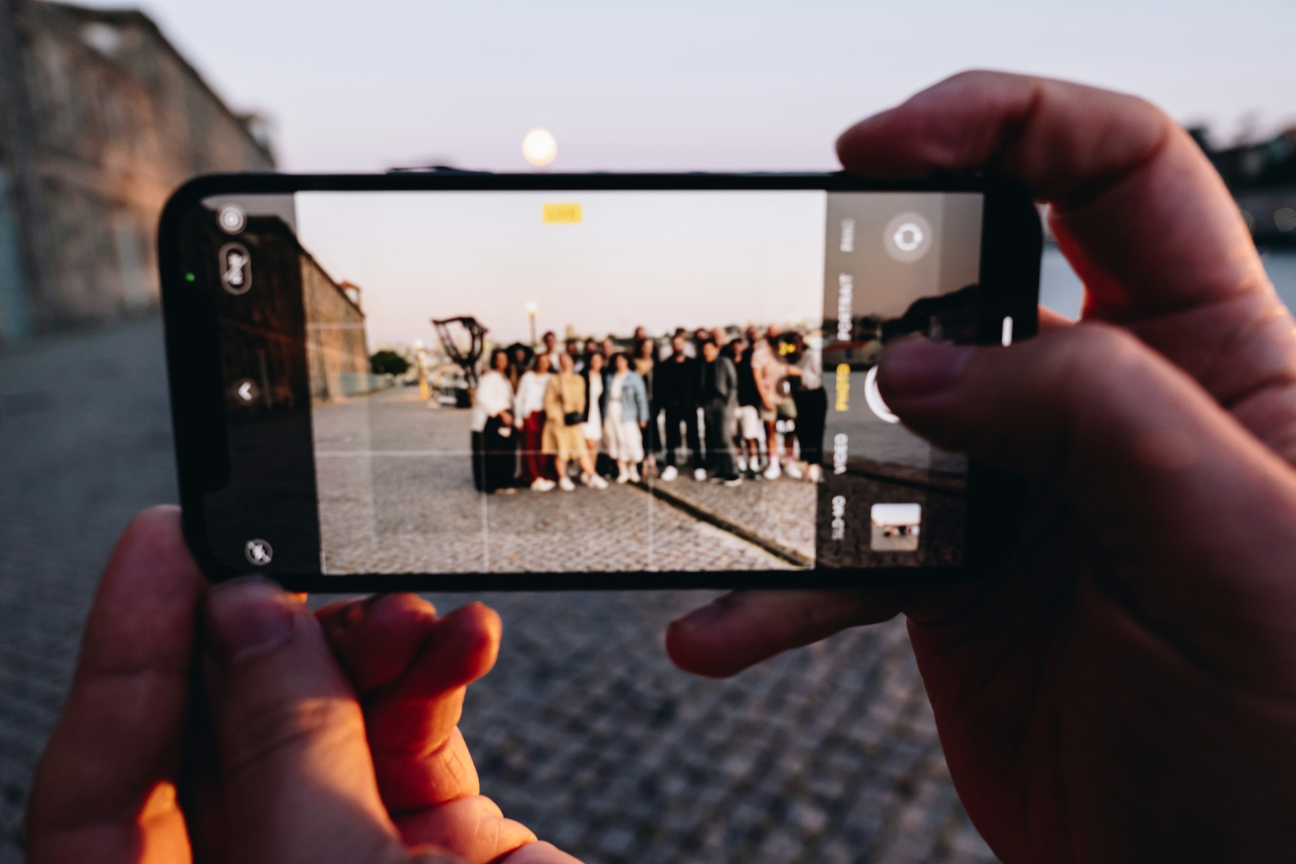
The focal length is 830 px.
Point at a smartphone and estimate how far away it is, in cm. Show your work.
Pixel: (580, 377)
Opposite edges: (171, 377), (1033, 332)
Span in the image = √((1033 - 171)² + (377 - 332)²) = 863 px
Actual span ≈ 14.6 cm
Depth = focal length × actual span / span in the image = 830 × 14.6 / 863 = 14.0 cm
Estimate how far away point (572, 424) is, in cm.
14.3
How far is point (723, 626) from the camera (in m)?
0.13
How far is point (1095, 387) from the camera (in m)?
0.09
